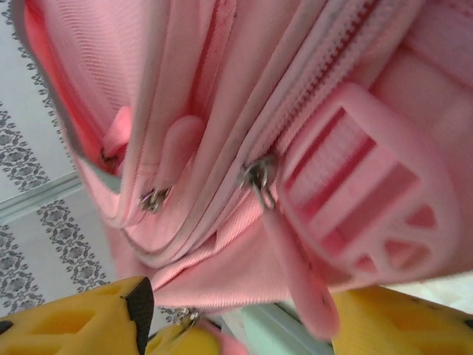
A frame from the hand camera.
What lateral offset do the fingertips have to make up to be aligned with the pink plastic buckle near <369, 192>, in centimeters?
2.8 cm right
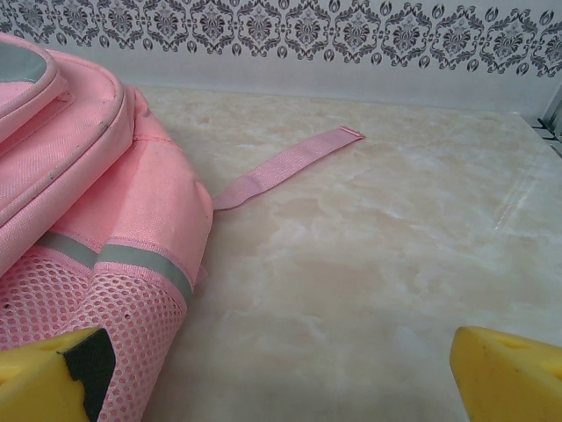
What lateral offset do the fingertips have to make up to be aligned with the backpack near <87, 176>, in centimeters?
9.8 cm left
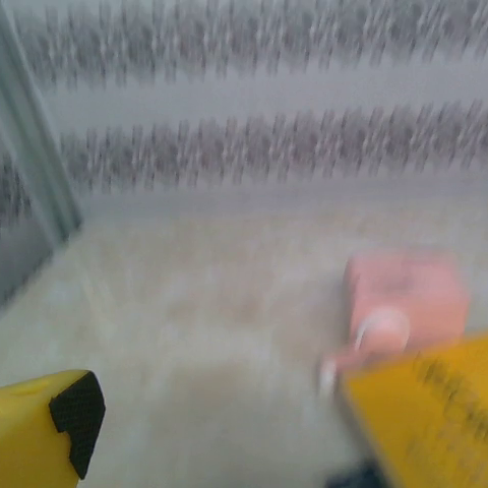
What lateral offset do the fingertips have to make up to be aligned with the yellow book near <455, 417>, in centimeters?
8.5 cm right
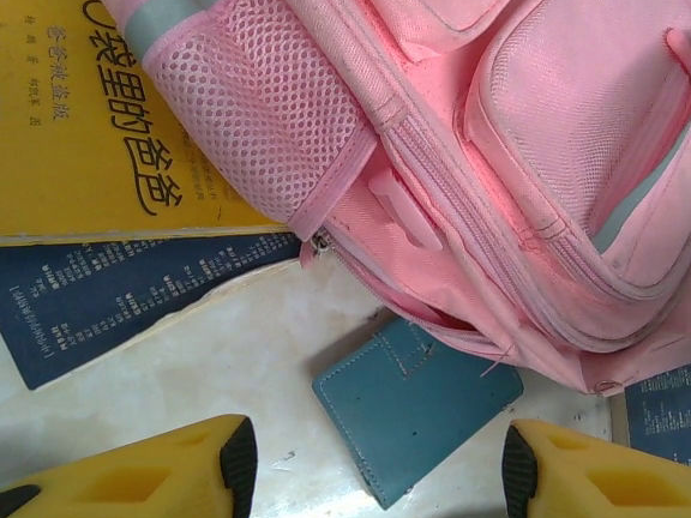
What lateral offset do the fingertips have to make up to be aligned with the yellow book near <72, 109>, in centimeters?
12.8 cm left
